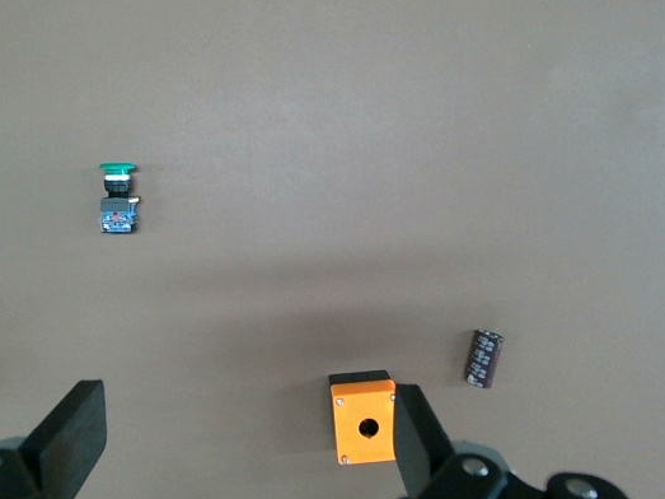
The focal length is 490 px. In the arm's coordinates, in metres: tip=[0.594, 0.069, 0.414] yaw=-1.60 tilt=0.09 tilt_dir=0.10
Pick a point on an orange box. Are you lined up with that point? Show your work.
Orange box: at (365, 419)
Spot straight below the gripper: (278, 257)
Error right in the image ~ 0.094 m
Error up in the image ~ -0.174 m
Image right, in the arm's axes = (cos(yaw), sin(yaw)) = (cos(-1.60), sin(-1.60)) = (-0.029, -1.000)
Image up, in the arm's axes = (-sin(yaw), cos(yaw)) = (1.000, -0.029)
Move = error right * image right + error up * image up = 0.094 * (-0.029, -1.000) + (-0.174) * (1.000, -0.029) = (-0.177, -0.089) m
Target = tip + move = (0.594, 0.069) + (-0.177, -0.089) = (0.417, -0.020) m
Distance to move = sqrt((-0.177)**2 + (-0.089)**2) = 0.198 m
Lined up (within 0.02 m)? 0.198 >= 0.02, so no
